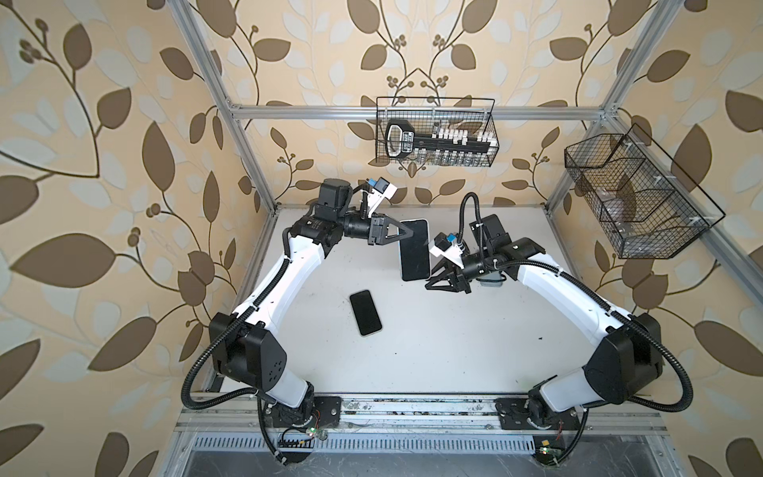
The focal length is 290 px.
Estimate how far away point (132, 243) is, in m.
0.61
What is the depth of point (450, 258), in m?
0.66
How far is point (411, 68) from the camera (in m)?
0.85
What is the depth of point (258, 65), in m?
0.85
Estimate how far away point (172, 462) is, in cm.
69.5
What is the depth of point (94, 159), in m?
0.54
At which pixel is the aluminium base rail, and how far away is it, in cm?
(460, 414), 76.0 cm
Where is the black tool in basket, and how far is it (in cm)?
(401, 139), 84.8 cm
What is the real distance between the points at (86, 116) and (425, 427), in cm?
96.8
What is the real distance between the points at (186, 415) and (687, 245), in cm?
127.9
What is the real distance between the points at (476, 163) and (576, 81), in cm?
37.7
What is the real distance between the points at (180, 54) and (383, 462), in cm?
114.7
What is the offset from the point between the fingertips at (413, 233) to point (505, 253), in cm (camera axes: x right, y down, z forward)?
17.8, 4.0, -8.7
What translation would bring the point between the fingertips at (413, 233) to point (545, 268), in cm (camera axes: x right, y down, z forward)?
23.1, 6.5, -13.9
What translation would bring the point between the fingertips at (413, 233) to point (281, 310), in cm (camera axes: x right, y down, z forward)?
-22.6, 12.7, -19.6
